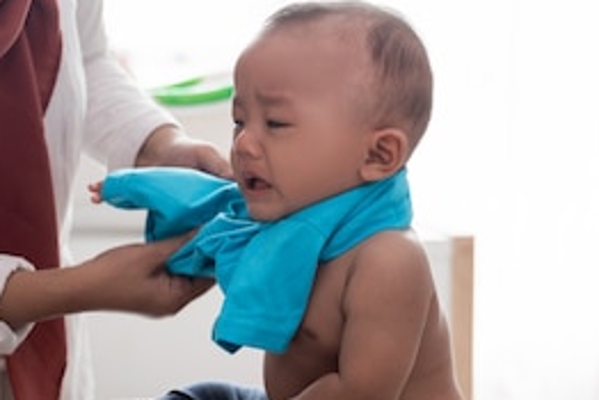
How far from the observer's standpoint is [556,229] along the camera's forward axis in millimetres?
3594

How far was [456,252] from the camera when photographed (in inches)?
87.7

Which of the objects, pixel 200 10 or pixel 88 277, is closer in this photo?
pixel 88 277

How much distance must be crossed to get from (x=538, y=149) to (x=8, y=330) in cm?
248

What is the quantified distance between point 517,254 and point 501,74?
18.2 inches

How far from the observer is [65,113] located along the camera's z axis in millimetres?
1510

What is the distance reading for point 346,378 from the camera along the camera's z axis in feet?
3.78

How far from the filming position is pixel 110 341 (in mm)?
2375

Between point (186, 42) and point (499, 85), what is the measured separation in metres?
0.79

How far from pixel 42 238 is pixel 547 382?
2416 millimetres

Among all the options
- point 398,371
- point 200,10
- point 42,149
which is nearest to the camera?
point 398,371

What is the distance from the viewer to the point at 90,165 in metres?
2.50

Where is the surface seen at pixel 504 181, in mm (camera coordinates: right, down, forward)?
(515, -46, 3540)

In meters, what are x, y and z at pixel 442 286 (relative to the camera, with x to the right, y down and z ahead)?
(0.23, 0.14, 2.26)

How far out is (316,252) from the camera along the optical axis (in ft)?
3.90

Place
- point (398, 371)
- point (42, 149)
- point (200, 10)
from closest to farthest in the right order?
1. point (398, 371)
2. point (42, 149)
3. point (200, 10)

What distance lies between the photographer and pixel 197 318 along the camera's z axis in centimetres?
236

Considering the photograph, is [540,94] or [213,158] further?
[540,94]

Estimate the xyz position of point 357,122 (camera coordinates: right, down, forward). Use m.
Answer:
(0.05, -0.07, 1.21)

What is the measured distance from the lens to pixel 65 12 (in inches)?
60.6

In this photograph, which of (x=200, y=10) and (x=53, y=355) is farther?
(x=200, y=10)

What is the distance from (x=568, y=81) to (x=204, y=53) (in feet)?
3.09

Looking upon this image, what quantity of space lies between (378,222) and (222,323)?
6.2 inches
